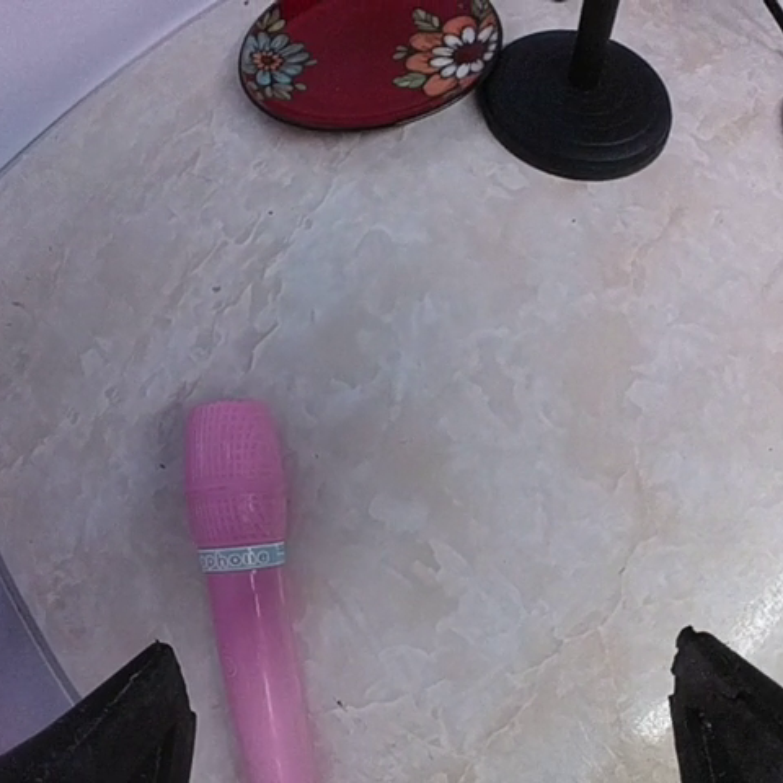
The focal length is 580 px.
Would the pink microphone be cut away before the middle if you cropped the photo bit by bit from its right side?
(1) yes (2) no
(2)

In a left-to-right mirrored copy of this picture, which half holds the pink microphone: left or right?
(1) left (2) right
(2)

